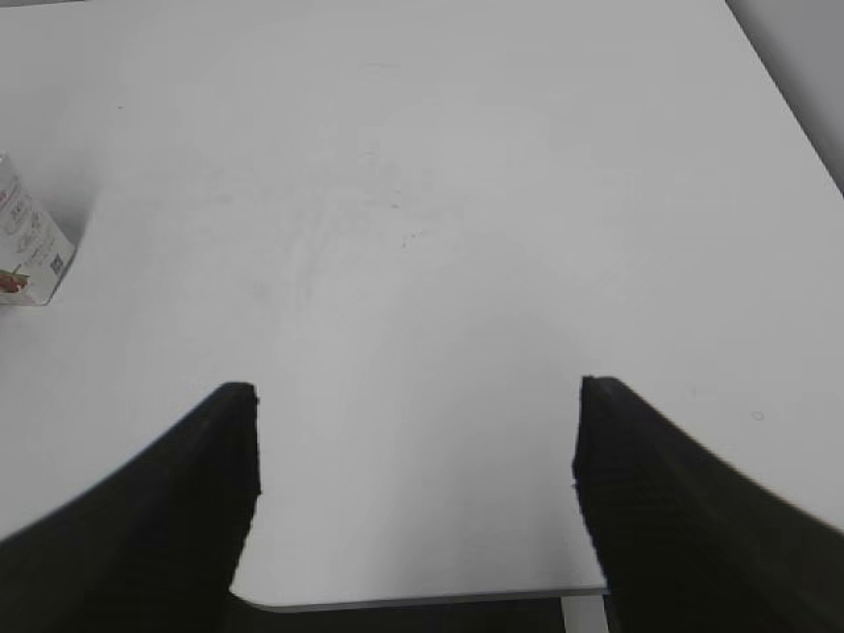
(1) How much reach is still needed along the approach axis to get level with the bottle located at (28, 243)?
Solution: 294 millimetres
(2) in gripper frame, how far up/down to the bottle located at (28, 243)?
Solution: 68 millimetres down
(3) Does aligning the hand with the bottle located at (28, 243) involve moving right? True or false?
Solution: False
